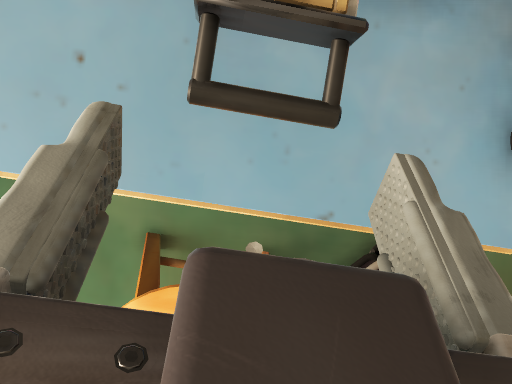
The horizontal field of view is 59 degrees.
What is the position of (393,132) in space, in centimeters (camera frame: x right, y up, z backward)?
(9.5, 4.1, -31.3)

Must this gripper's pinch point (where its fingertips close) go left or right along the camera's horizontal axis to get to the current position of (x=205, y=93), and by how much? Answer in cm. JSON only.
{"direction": "left", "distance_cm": 2.0}

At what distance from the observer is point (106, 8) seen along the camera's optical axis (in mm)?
291

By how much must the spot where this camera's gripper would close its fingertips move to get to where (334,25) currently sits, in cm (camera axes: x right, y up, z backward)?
(3.1, 5.6, -2.0)

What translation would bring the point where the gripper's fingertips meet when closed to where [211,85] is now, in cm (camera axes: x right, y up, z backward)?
(-1.8, 3.3, -2.6)

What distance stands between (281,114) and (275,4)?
4.3 centimetres

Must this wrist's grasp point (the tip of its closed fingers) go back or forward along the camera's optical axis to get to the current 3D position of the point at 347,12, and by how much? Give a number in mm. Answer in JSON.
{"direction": "forward", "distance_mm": 42}

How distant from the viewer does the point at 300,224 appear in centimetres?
112.5

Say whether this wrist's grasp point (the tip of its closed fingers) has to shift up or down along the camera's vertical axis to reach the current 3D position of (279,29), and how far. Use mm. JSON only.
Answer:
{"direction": "up", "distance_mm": 59}

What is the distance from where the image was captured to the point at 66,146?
0.393ft

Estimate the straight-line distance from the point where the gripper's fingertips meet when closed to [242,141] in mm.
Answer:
148

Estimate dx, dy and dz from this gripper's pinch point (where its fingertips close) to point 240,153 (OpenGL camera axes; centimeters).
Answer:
(-1.0, 1.6, -14.6)

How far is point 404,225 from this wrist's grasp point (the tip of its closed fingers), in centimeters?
5.4

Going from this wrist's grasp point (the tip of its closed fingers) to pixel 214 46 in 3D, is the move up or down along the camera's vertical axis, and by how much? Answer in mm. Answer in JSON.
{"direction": "up", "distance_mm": 50}

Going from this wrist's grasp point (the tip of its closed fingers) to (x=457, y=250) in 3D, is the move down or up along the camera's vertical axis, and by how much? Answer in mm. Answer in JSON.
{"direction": "down", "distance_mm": 25}

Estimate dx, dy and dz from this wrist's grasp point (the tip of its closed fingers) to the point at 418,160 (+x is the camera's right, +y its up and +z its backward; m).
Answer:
(0.055, 0.000, 0.007)

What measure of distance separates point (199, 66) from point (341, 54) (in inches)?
2.34

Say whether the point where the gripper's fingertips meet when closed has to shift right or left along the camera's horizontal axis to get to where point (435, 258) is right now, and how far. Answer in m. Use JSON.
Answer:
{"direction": "right", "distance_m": 0.046}

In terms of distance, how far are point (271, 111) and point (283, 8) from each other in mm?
40

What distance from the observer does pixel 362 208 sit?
314 millimetres
